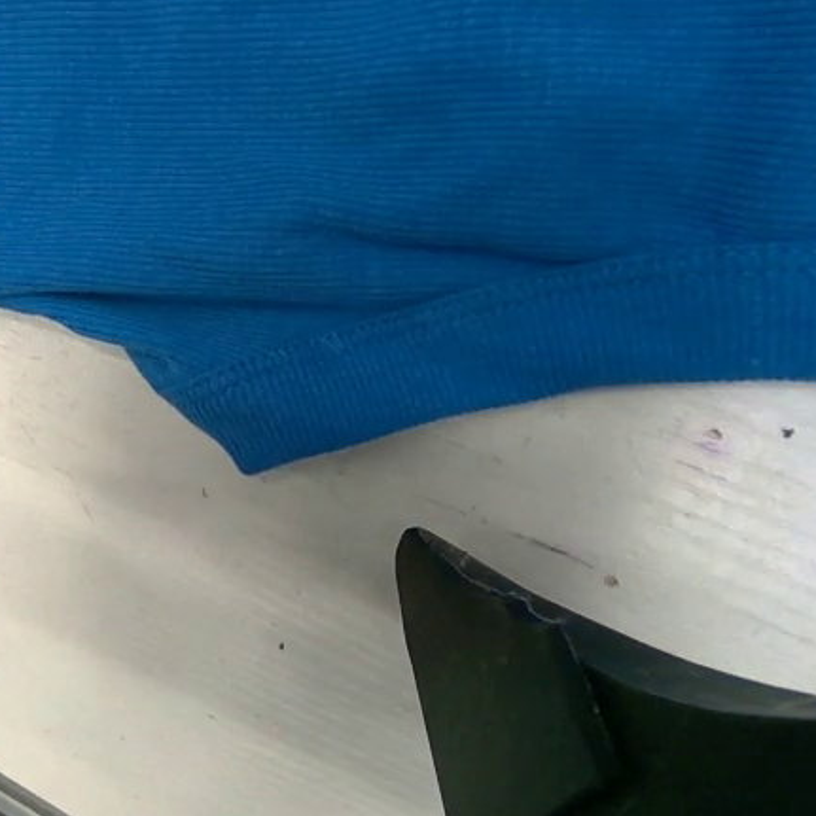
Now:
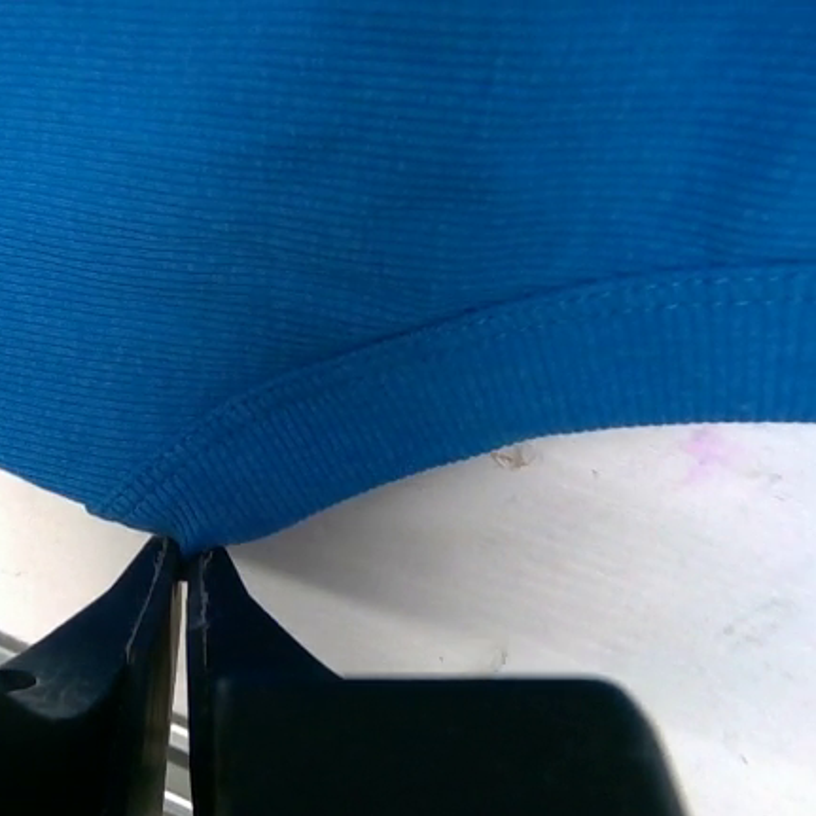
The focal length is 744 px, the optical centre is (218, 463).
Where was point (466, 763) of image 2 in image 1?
on the gripper
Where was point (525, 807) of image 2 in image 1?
on the gripper
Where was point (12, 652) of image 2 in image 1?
on the gripper
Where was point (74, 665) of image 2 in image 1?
on the gripper
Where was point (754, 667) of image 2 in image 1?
out of view
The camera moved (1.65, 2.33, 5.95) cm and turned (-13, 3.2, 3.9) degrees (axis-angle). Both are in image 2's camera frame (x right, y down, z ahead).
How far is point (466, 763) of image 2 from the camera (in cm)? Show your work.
Match in image 1: it moves with the camera, so can't triangulate
Depth ≈ 3.1 cm
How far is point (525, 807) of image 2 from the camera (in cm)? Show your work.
Match in image 1: it moves with the camera, so can't triangulate
Depth ≈ 3.0 cm
